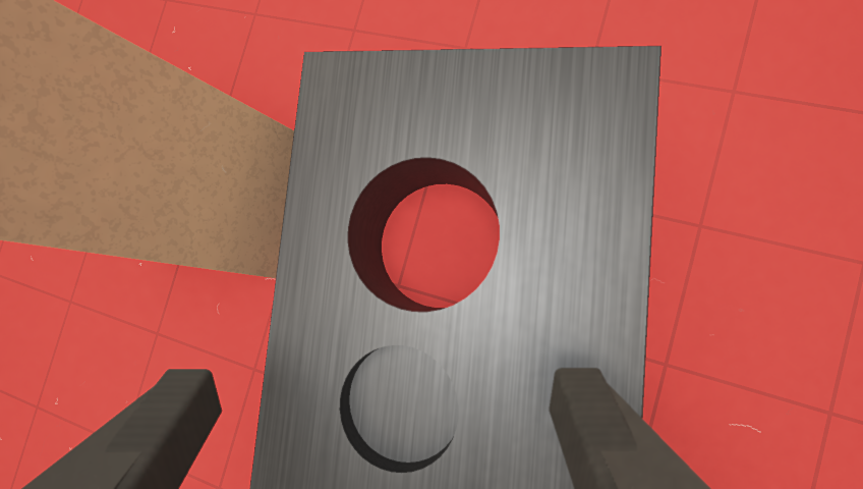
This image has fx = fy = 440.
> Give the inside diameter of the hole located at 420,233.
0.043 metres
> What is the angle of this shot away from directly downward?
13°
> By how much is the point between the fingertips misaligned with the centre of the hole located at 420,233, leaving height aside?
0.038 metres
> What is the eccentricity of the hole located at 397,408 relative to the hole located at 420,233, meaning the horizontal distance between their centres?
0.047 metres
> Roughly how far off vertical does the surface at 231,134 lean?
17°
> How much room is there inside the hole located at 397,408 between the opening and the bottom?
0.007 metres
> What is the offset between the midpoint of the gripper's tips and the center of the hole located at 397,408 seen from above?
0.009 metres
